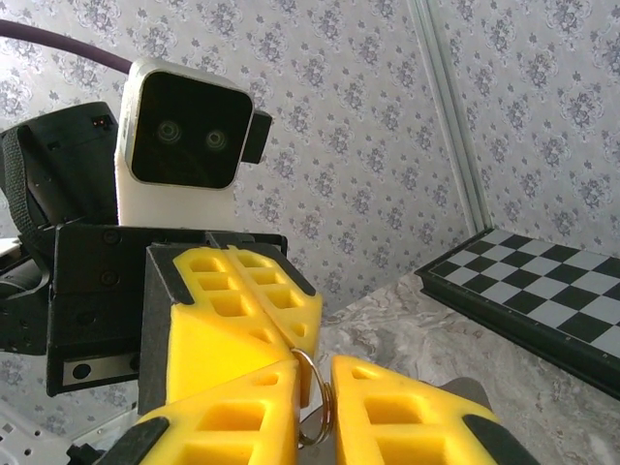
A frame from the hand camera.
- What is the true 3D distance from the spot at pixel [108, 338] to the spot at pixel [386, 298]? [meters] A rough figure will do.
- 0.61 meters
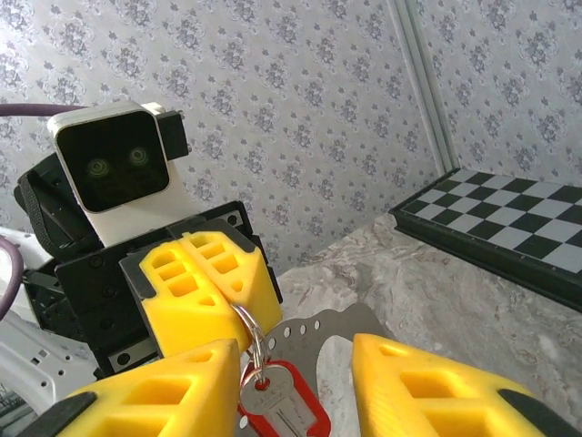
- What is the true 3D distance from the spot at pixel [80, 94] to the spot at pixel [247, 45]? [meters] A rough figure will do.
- 0.31 meters
